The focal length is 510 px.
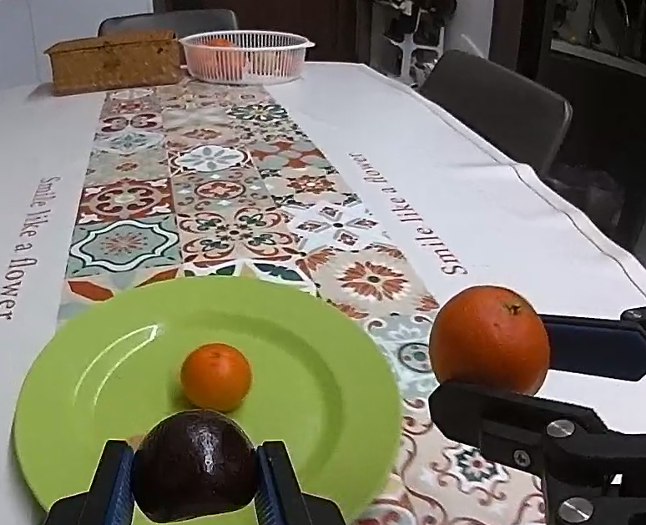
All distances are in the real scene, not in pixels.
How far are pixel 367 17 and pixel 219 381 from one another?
7.552 ft

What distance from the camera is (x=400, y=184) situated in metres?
0.587

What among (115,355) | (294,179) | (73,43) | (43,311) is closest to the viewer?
(115,355)

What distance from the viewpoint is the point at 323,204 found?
52.1cm

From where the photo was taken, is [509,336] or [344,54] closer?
[509,336]

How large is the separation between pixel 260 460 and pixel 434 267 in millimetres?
356

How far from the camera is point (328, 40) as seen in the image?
93.14 inches

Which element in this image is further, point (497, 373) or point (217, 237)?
point (217, 237)

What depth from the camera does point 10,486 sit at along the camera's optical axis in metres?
0.218

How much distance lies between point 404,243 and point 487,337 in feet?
1.105

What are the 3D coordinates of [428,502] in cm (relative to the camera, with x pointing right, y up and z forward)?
(6.2, -12.3, 24.9)

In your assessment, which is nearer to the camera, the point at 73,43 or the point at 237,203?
the point at 237,203

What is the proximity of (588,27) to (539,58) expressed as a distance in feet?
3.331

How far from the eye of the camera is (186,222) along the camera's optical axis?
46.7 centimetres

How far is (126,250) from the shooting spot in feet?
1.377

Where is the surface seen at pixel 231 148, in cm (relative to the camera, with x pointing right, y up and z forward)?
(-11.1, 14.6, 63.5)

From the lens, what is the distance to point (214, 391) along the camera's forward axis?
0.263 meters

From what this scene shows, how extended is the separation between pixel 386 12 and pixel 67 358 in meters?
2.235

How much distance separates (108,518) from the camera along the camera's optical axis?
7.8 centimetres

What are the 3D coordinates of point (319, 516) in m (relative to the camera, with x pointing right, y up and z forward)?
(0.001, -0.048, 0.089)

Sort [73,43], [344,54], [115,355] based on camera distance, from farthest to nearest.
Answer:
[344,54]
[73,43]
[115,355]

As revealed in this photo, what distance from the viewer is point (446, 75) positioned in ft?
2.971

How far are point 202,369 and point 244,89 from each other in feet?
2.424
